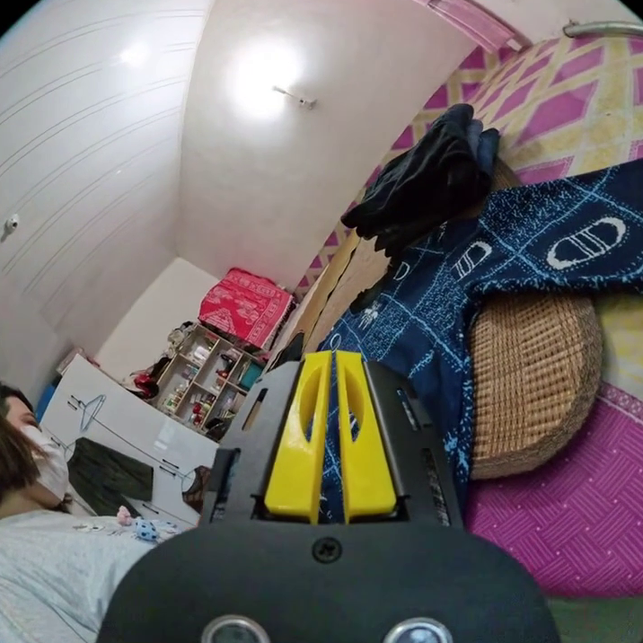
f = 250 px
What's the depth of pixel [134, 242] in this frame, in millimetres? 2588 mm
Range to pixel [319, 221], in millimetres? 2464 mm
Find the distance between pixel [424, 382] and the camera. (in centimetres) 24.8 cm
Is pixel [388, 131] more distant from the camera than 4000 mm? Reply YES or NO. NO
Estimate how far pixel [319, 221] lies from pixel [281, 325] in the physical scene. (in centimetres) 134.4 cm
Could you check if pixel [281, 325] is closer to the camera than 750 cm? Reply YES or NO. YES
